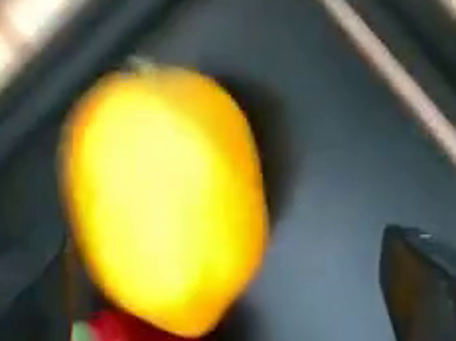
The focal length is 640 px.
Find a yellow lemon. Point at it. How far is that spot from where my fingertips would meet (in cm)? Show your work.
Where the fingertips would meet: pixel (232, 252), depth ≈ 11.0 cm
Yellow lemon: pixel (160, 160), depth ≈ 16.7 cm
Forward = object depth - fingertip depth = 16.7 - 11.0 = 5.7 cm
Right of the fingertips ≈ -1.3 cm
Down from the fingertips ≈ -1.4 cm
Straight-line distance = sqrt(forward^2 + right^2 + down^2) = sqrt(5.7^2 + (-1.3)^2 + (-1.4)^2) = 6.0 cm
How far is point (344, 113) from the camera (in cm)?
20.4
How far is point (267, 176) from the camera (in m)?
0.215
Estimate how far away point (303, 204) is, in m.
0.212
